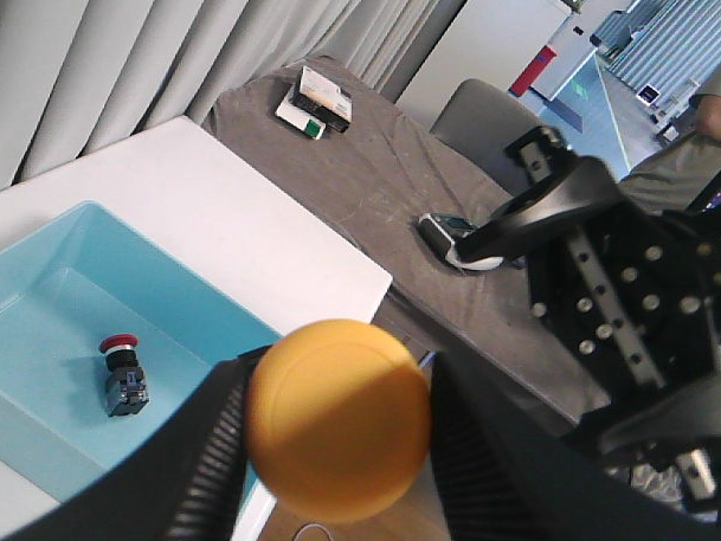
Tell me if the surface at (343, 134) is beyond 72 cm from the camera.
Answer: Yes
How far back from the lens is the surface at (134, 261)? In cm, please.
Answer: It's about 66.7 cm away.
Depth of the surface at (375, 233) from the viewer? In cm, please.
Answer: About 117.2 cm from the camera.
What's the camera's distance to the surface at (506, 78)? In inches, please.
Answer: Estimated at 102.1 in.
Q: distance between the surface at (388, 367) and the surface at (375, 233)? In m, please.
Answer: My estimate is 1.063 m.
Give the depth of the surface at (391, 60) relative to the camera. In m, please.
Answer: I'd estimate 2.287 m.
